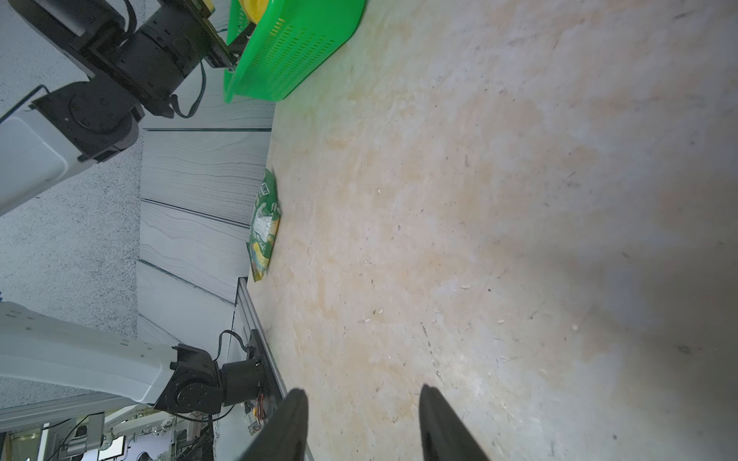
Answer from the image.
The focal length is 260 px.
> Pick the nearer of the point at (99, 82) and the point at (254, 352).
The point at (99, 82).
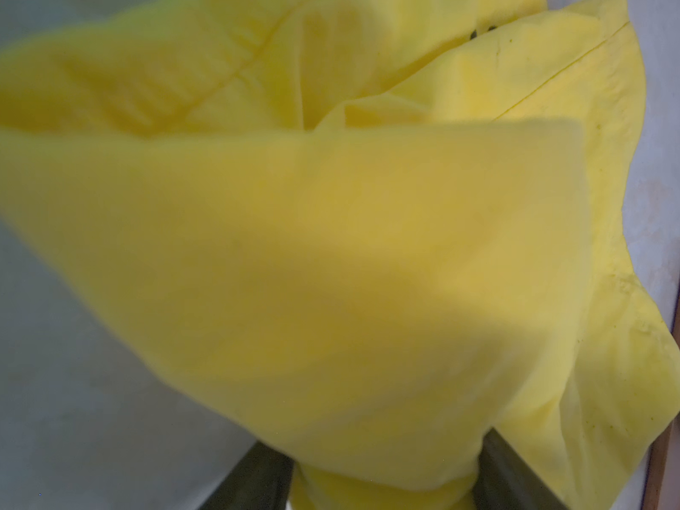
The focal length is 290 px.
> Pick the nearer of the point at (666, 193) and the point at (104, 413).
The point at (104, 413).
